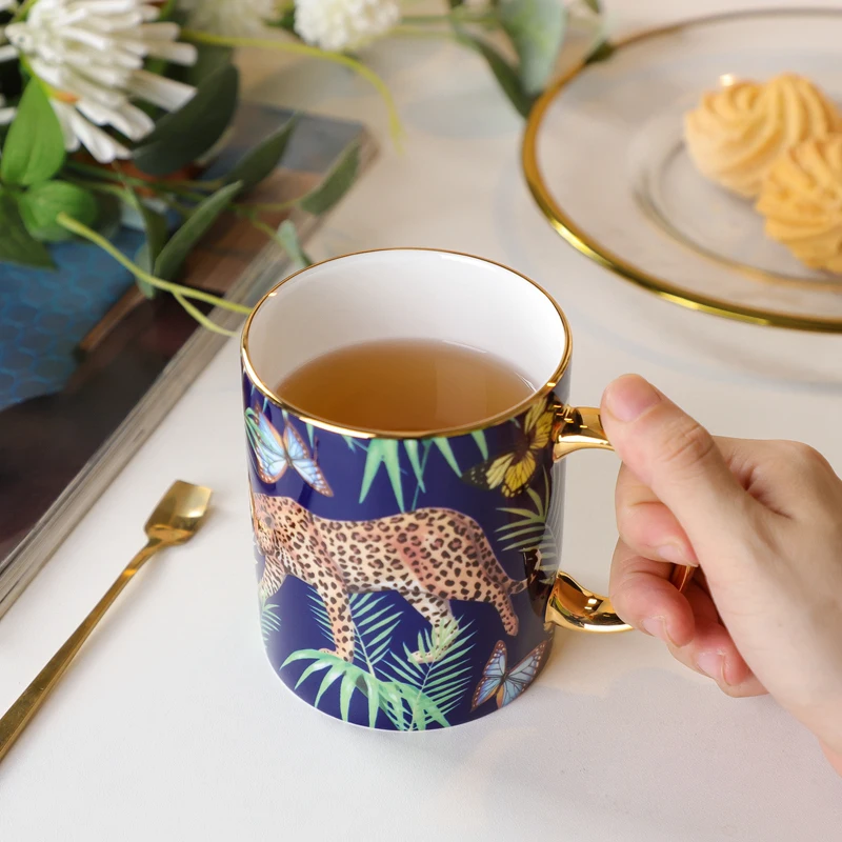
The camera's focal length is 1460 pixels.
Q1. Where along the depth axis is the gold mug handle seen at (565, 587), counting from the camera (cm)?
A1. 41.2cm

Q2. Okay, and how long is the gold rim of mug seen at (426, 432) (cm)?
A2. 7.8cm

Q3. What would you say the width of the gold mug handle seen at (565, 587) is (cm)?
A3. 3.8cm

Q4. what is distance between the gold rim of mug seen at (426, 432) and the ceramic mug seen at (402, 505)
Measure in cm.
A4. 2.3cm

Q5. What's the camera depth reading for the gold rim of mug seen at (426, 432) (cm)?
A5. 34.3cm

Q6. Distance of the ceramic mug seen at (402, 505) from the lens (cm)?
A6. 35.6cm

